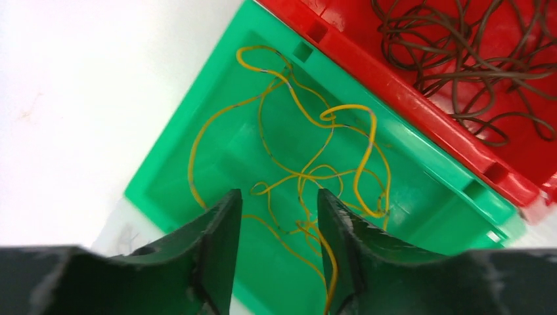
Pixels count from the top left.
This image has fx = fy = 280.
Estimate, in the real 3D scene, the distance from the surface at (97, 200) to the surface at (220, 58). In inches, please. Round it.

8 inches

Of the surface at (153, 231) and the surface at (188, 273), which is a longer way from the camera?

The surface at (153, 231)

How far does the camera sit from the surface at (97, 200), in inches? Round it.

10 inches

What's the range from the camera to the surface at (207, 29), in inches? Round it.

8 inches

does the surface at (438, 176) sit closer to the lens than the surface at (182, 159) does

Yep

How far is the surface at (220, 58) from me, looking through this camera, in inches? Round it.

5 inches

